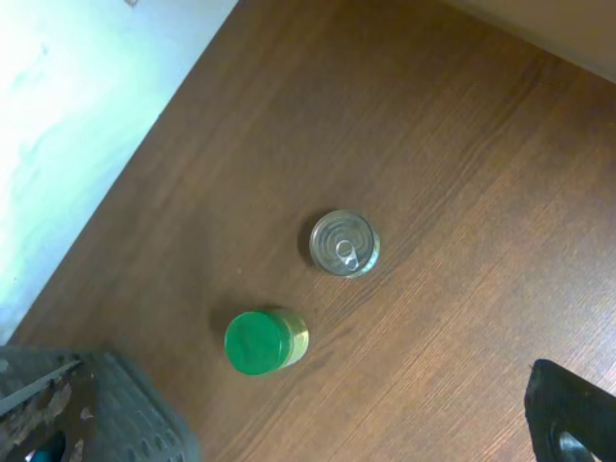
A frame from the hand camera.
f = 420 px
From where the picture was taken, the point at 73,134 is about 54 cm away.
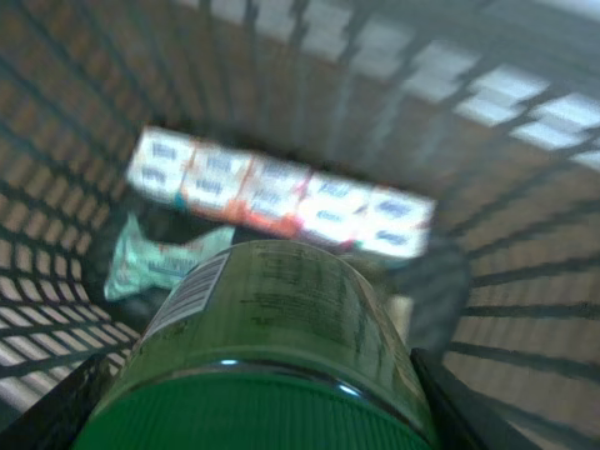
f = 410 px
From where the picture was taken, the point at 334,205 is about 35 cm away.
